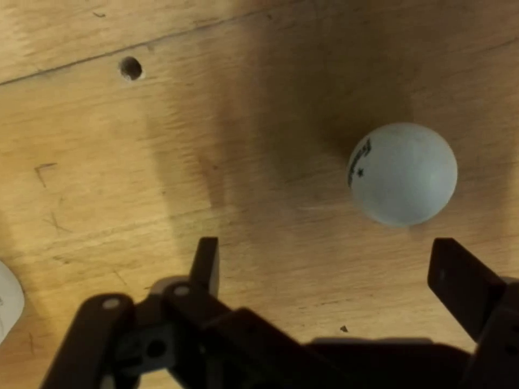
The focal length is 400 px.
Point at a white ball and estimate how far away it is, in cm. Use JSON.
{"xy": [403, 174], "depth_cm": 13.6}
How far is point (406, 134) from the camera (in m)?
0.140
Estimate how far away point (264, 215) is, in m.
0.191
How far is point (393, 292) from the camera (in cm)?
20.2
